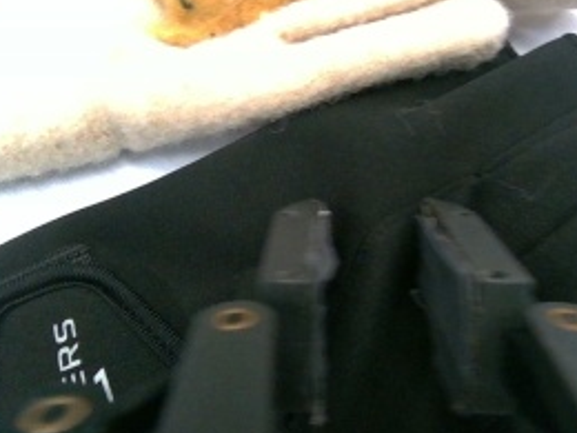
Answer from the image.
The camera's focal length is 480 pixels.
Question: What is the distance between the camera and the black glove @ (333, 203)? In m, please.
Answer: 0.094 metres

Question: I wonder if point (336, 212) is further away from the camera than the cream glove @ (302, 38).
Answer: no

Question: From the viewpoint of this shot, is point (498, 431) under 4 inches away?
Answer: yes

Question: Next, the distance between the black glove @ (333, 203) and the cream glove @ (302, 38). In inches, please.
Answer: 2.1 inches

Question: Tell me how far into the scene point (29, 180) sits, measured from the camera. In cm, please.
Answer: 14.5 centimetres

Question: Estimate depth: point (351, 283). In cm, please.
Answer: 8.9 centimetres

